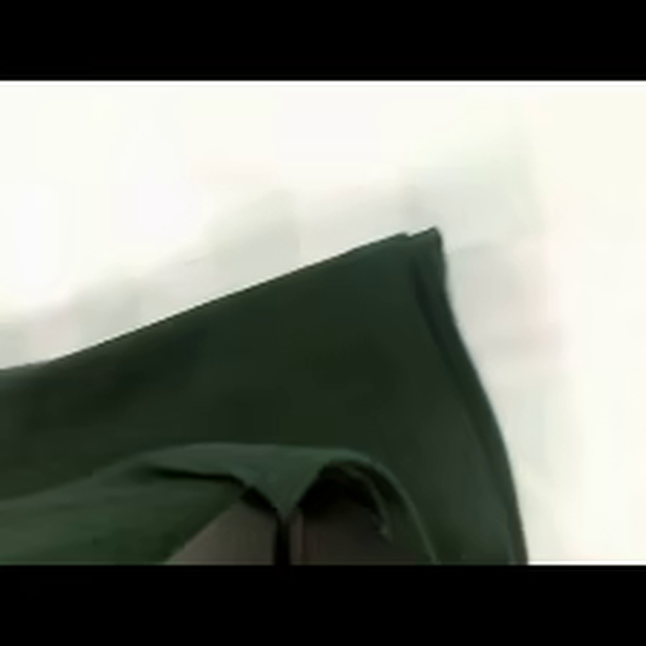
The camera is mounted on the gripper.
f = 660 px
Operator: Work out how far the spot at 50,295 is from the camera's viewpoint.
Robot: Close to 30.2 centimetres.
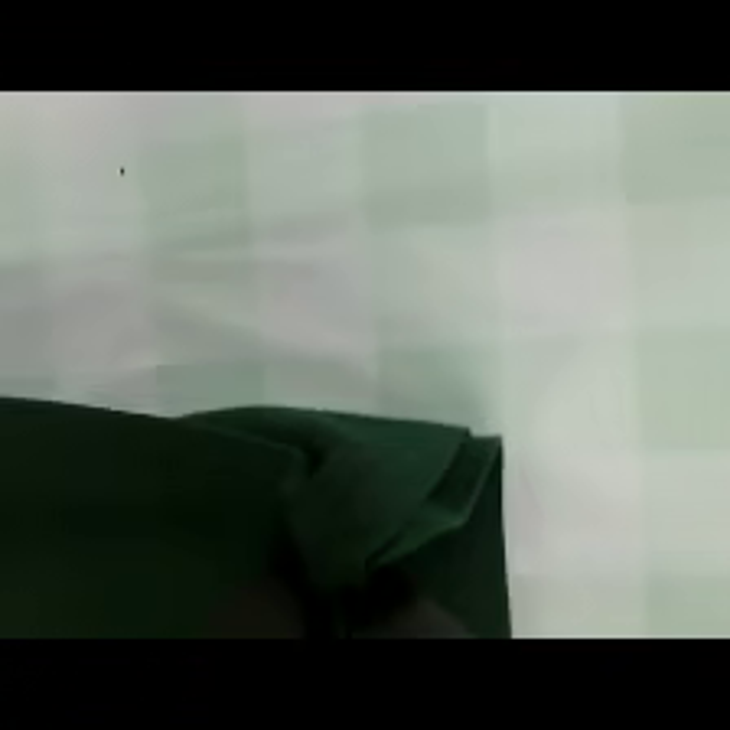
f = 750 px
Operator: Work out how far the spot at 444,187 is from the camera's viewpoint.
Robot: Close to 24.4 centimetres.
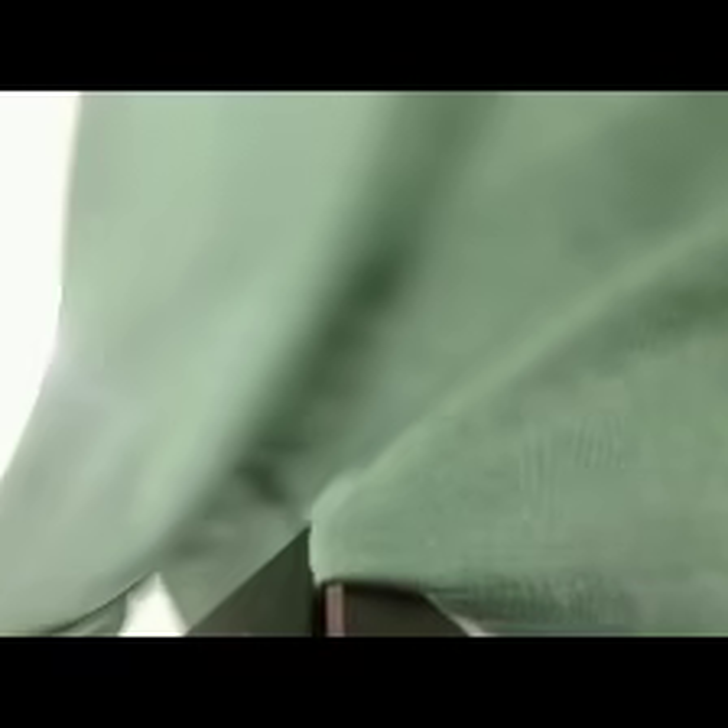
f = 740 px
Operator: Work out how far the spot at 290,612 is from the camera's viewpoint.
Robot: Close to 14.2 centimetres.
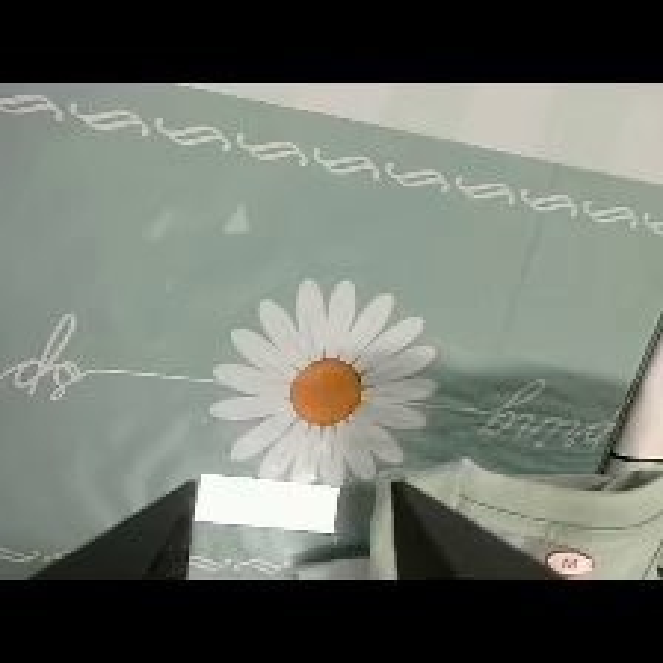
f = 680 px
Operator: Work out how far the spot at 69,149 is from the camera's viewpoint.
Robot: Close to 29.7 centimetres.
